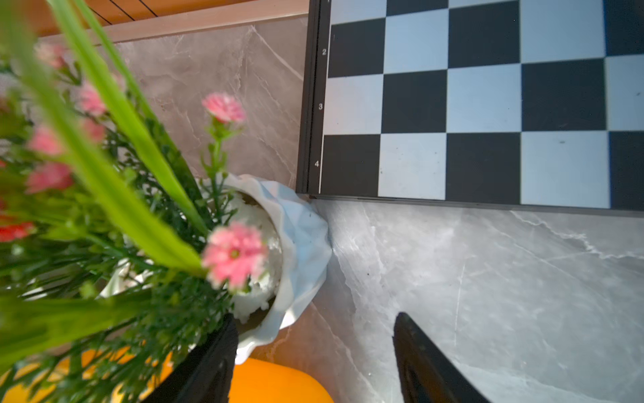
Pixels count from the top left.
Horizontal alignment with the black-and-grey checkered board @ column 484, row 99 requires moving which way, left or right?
Right, that's it.

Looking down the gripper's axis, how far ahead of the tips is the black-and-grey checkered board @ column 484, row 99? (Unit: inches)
2.9 in along the approach axis.

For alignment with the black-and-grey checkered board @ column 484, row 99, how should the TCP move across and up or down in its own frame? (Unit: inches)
The gripper should go 3.7 in right and 3.0 in up.

